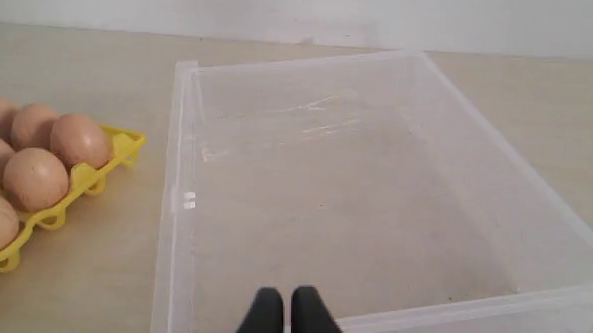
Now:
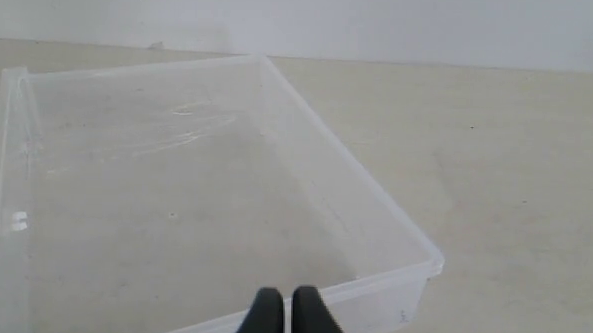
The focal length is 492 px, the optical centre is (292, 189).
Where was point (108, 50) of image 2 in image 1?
[262, 45]
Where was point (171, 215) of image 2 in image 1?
[320, 206]
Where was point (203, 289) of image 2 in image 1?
[350, 282]
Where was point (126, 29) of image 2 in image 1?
[280, 25]
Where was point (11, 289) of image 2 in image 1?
[183, 262]
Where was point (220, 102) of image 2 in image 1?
[369, 97]
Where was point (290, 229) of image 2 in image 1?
[440, 231]
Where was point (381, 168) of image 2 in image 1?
[545, 173]
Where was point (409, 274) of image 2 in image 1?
[588, 294]
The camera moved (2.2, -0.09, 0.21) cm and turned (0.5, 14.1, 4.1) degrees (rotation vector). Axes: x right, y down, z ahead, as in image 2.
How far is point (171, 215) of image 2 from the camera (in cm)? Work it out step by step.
Same point in image 1: (320, 206)
Lens distortion: small
Without the rotation = (320, 206) rotated by (-0.5, -14.1, -4.1) degrees = (199, 213)
Disparity in x = 199 - 171 = 28 px
Pixels from centre = 199 - 292 = -93 px
Depth = (focal length · move right - pixels from centre · move ahead) / disparity = (492 · 2.2 - (-93) · 0.21) / 28 = (1082.4 - (-19.53)) / 28 = 1101.93 / 28 = 39.4 cm
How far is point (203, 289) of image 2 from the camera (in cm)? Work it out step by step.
Same point in image 1: (350, 282)
Lens distortion: small
Without the rotation = (350, 282) rotated by (-0.5, -14.1, -4.1) degrees = (235, 286)
Disparity in x = 235 - 203 = 32 px
Pixels from centre = 235 - 292 = -57 px
Depth = (focal length · move right - pixels from centre · move ahead) / disparity = (492 · 2.2 - (-57) · 0.21) / 32 = (1082.4 - (-11.97)) / 32 = 1094.37 / 32 = 34.2 cm
